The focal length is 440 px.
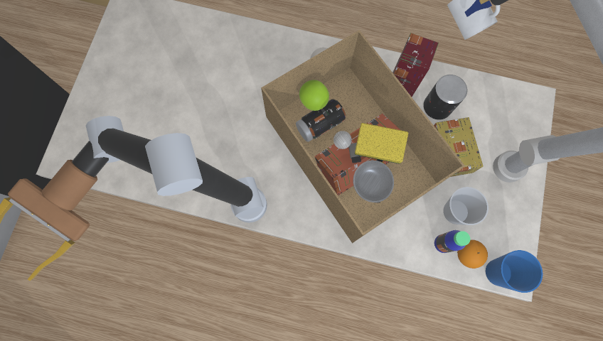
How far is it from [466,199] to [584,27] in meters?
0.440

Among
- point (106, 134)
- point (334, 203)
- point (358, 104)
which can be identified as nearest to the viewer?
point (106, 134)

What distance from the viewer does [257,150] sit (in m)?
1.081

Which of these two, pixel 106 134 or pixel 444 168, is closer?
pixel 106 134

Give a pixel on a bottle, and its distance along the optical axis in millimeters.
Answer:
(451,241), 929 millimeters

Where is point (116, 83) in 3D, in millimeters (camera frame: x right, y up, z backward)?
(-476, 225, -1122)

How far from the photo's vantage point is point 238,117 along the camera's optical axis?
3.617 feet

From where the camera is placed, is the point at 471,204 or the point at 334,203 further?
the point at 471,204

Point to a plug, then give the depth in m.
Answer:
(352, 153), 0.963 m

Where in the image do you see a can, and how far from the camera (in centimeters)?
(445, 96), 100.4 centimeters

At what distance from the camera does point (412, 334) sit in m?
1.745

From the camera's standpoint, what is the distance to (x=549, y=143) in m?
0.867

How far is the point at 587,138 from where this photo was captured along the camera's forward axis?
76.0 centimetres

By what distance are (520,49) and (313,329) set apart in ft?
5.269

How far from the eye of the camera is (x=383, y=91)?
1.036 metres

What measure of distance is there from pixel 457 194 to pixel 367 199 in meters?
0.240

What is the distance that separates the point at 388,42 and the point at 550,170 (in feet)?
3.055

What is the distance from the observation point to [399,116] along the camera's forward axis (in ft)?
3.397

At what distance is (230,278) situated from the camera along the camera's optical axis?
70.54 inches

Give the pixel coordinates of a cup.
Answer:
(515, 271)

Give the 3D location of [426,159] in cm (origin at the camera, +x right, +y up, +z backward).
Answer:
(29.8, 2.6, -103.9)
